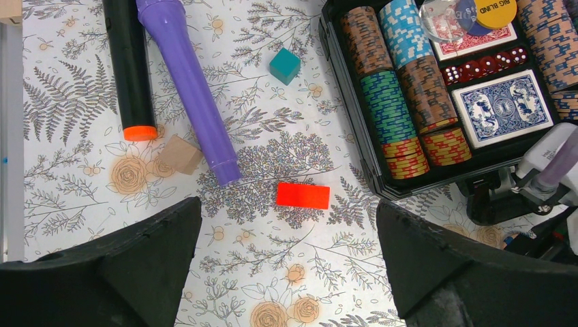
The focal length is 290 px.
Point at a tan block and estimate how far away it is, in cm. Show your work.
Pixel: (181, 156)
Edge pixels: (165, 145), (196, 166)
Span in pixels = sqrt((196 - 165)^2 + (166 - 145)^2) = 37 px
Real span ≈ 3.8 cm
Depth = focal length * real span / span in pixels = 290 * 3.8 / 37 = 29.8 cm
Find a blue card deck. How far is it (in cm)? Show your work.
Pixel: (502, 109)
Edge pixels: (462, 120), (541, 96)
Span in pixels = sqrt((541 - 462)^2 + (120 - 96)^2) = 83 px
Real span ≈ 9.1 cm
Depth = focal length * real span / span in pixels = 290 * 9.1 / 83 = 31.8 cm
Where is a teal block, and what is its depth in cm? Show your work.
Pixel: (283, 65)
Edge pixels: (276, 77), (294, 54)
Span in pixels = sqrt((294 - 276)^2 + (77 - 54)^2) = 29 px
Real span ≈ 3.1 cm
Depth = focal length * real span / span in pixels = 290 * 3.1 / 29 = 31.0 cm
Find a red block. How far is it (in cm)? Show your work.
Pixel: (302, 195)
Edge pixels: (277, 193), (328, 198)
Span in pixels = sqrt((328 - 277)^2 + (198 - 193)^2) = 51 px
Real span ≈ 5.4 cm
Depth = focal length * real span / span in pixels = 290 * 5.4 / 51 = 30.7 cm
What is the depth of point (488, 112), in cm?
30.9
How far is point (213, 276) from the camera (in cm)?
31.4
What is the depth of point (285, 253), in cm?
31.7
